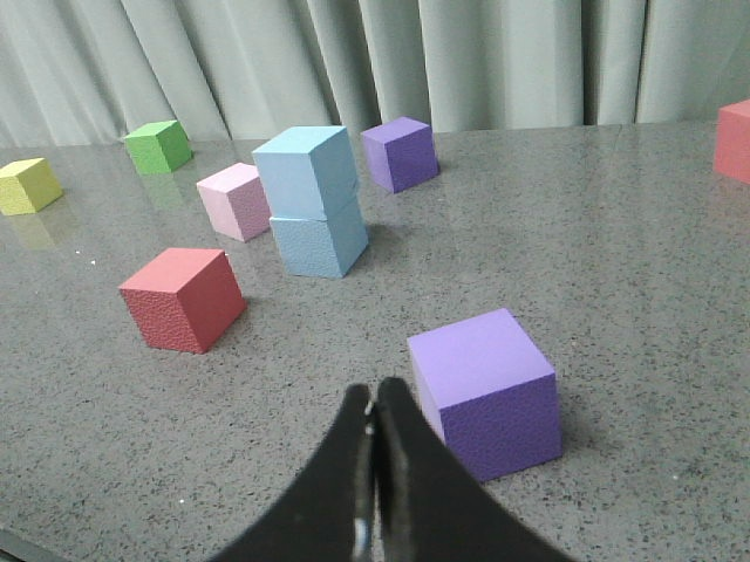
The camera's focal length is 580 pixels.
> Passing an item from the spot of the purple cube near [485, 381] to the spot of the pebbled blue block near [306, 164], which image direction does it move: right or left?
left
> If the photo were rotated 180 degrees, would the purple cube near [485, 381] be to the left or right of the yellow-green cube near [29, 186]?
left
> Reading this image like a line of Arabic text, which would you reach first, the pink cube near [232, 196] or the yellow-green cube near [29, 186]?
the pink cube
